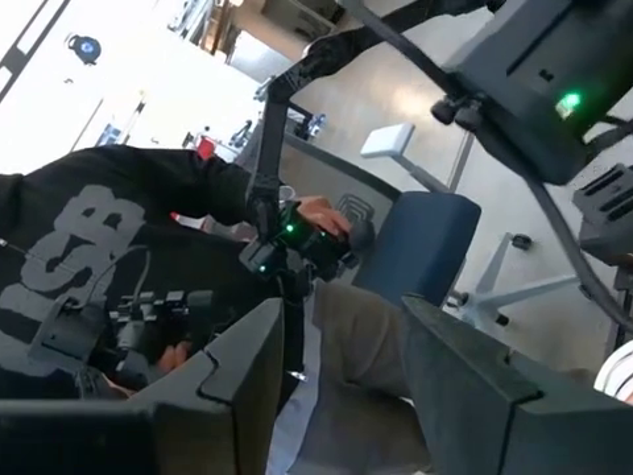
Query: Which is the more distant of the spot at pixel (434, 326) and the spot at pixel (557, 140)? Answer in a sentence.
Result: The more distant is the spot at pixel (557, 140).
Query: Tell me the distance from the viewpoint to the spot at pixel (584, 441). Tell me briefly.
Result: 0.046 m.
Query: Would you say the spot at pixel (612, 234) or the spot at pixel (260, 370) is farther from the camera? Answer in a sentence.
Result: The spot at pixel (612, 234), it's more distant.
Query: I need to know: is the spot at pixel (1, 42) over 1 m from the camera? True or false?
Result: true
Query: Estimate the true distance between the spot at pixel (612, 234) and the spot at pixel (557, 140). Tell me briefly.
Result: Close to 0.089 m.
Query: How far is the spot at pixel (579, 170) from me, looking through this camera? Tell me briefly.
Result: Maybe 0.197 m.
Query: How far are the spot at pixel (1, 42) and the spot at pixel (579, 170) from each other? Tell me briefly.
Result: Somewhere around 2.546 m.
